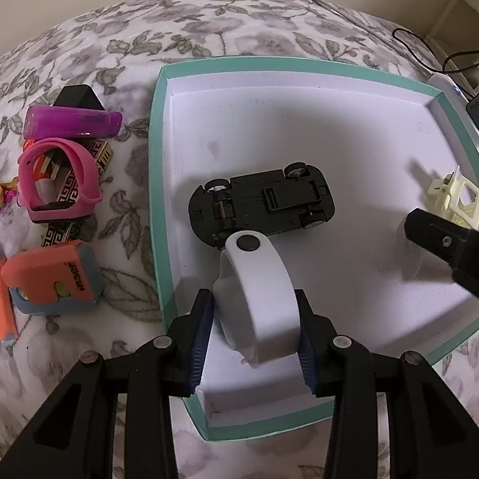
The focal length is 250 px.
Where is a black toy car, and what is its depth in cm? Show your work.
Pixel: (274, 201)
Opposite edges: (190, 221), (328, 187)
Apparent size = sqrt((328 - 190)**2 + (221 - 187)**2) = 142 px
True size ~ 7.4 cm
Depth = focal length * true size / apparent size = 250 * 7.4 / 142 = 13.0 cm
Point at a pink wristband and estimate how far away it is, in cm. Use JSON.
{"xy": [83, 165], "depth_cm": 10.4}
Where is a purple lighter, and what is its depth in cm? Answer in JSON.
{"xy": [65, 116], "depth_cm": 10.3}
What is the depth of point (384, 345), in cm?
13.2
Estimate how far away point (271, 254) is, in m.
0.095
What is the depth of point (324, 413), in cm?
9.7
